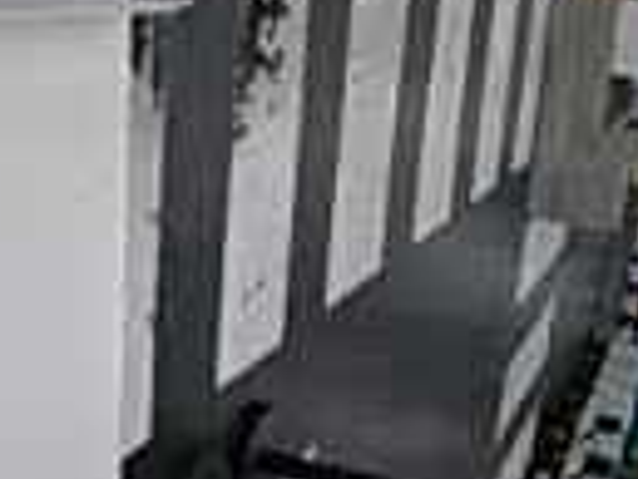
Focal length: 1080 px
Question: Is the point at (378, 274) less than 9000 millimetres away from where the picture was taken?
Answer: Yes.

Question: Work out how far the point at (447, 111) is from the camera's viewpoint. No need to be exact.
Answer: About 429 centimetres.

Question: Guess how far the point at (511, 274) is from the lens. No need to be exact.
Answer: About 649 centimetres.

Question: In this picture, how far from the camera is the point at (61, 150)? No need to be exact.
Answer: About 54 centimetres.

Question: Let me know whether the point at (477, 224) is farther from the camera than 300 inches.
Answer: No.

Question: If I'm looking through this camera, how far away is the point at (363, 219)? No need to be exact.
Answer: About 352 centimetres.

